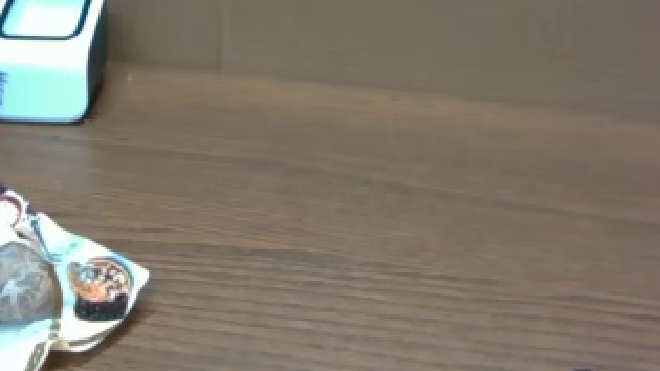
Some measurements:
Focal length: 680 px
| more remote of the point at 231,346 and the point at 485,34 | The point at 485,34 |
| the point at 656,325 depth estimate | 39 cm |
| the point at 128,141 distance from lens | 51 cm |
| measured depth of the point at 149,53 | 64 cm |
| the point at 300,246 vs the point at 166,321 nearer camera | The point at 166,321 |
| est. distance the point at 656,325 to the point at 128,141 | 36 cm |
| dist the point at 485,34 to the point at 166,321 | 38 cm |
